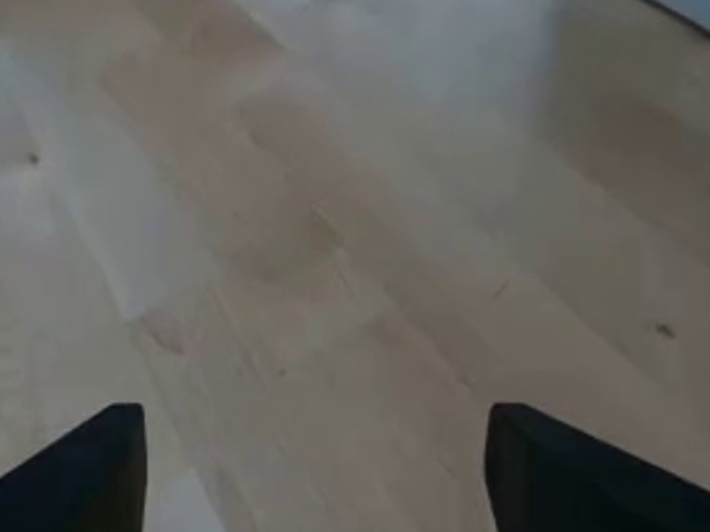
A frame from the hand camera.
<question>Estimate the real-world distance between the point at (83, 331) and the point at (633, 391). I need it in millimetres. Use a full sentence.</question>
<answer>The actual distance between the point at (83, 331) and the point at (633, 391) is close to 195 millimetres.</answer>
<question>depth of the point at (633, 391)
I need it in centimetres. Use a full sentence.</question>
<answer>In this image, the depth of the point at (633, 391) is roughly 26.0 centimetres.</answer>
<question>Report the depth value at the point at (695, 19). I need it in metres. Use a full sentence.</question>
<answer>The z-distance from the camera to the point at (695, 19) is 0.367 metres.</answer>
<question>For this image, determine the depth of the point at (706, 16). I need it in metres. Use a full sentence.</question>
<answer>The depth of the point at (706, 16) is 0.360 metres.</answer>
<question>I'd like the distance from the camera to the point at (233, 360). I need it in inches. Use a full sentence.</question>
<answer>The range from the camera to the point at (233, 360) is 11.6 inches.</answer>
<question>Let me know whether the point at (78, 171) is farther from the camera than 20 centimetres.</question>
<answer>yep</answer>
